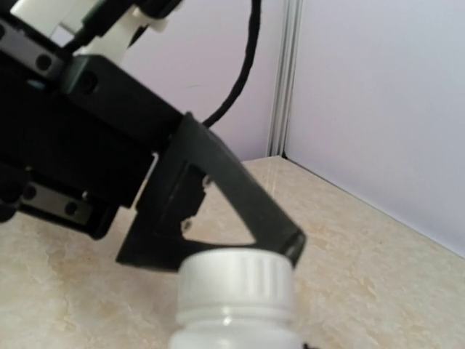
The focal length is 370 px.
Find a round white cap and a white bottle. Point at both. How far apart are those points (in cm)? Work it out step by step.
Round white cap: at (227, 281), depth ≈ 7.8 cm
White bottle: at (236, 294), depth ≈ 7.6 cm
Gap in the image plane ≈ 0.3 cm
Depth gap = 7.8 - 7.6 = 0.2 cm
Distance = √(gap in the image plane² + depth gap²) = √(0.3² + 0.2²) = 0.4 cm
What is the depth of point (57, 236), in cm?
54.2
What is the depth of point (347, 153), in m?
0.800
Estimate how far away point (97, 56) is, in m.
0.118
